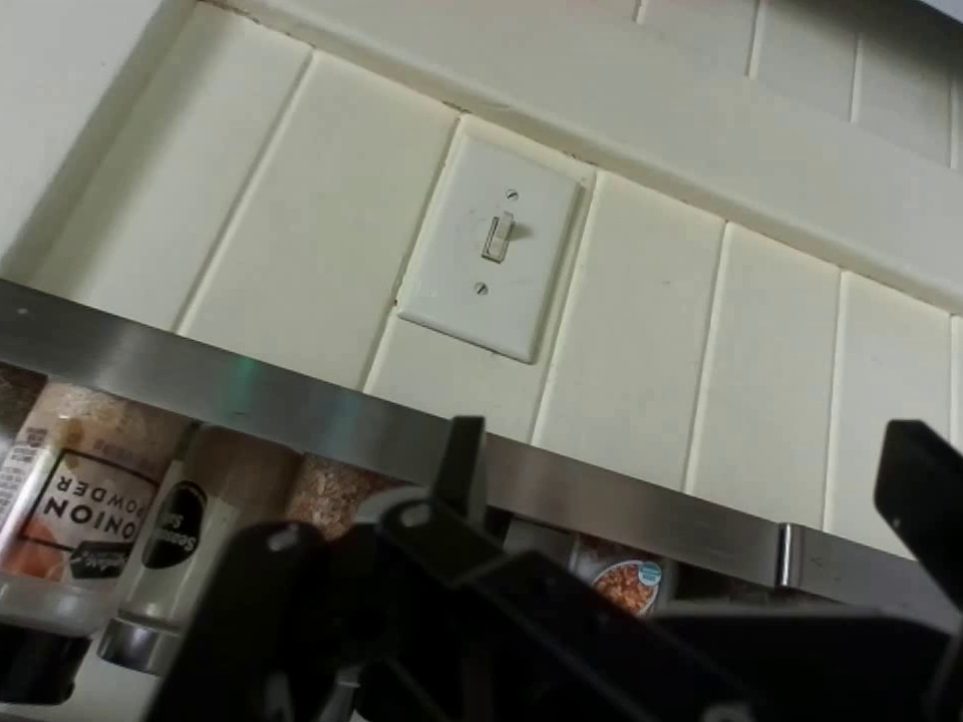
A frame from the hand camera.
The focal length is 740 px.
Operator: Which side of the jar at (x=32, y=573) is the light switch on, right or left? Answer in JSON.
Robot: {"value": "right"}
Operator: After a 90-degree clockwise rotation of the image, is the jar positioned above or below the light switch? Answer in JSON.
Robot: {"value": "above"}
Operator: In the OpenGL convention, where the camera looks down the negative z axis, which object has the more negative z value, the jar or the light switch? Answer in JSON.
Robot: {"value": "the light switch"}
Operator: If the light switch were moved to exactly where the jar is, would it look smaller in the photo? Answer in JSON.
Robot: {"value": "no"}
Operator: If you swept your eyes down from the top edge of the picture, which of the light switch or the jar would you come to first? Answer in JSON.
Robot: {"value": "the light switch"}
